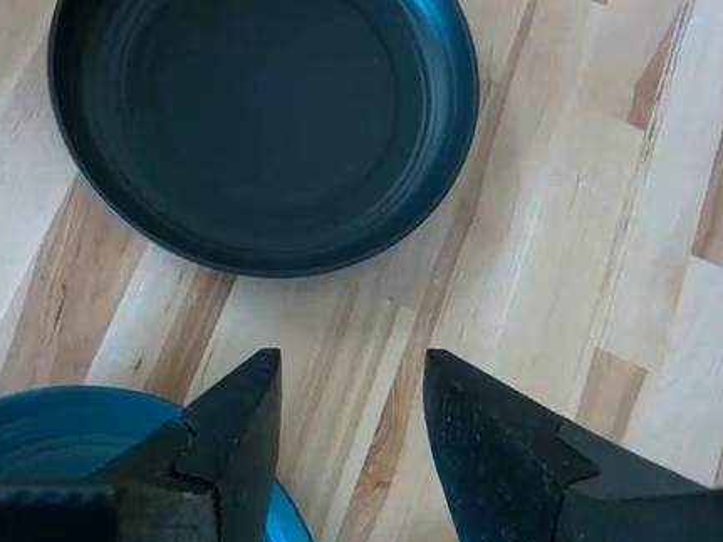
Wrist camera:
<question>camera to the point at column 505, row 195 distance pls
Measure in centimetres. Round it. Don't use digits.</question>
<answer>Twenty-nine centimetres.</answer>
<question>Distance, the point at column 145, row 51 to the point at column 119, row 118? Measure in centimetres. Round it. Don't use digits.</question>
<answer>Four centimetres.</answer>
<question>Compute the depth of the point at column 418, row 24 in camera coordinates. Measure in centimetres. Round it. Don't use digits.</question>
<answer>Twenty-nine centimetres.</answer>
<question>Is the point at column 119, row 118 out past 10 centimetres from the camera? True or false?</question>
<answer>True.</answer>
<question>How much is the distance from the point at column 418, row 24 to the point at column 106, row 14? Measure in centimetres. Round it. Don't use digits.</question>
<answer>Fifteen centimetres.</answer>
<question>How far into the scene is the point at column 106, row 14, counting from the camera? Measure in centimetres. Round it. Don't use digits.</question>
<answer>Twenty-four centimetres.</answer>
<question>Let me know the depth of the point at column 388, row 108. Measure in centimetres. Round it. Don't use digits.</question>
<answer>Twenty-eight centimetres.</answer>
<question>Depth reading at the point at column 145, row 51? Measure in centimetres. Round it. Don't use digits.</question>
<answer>Twenty-five centimetres.</answer>
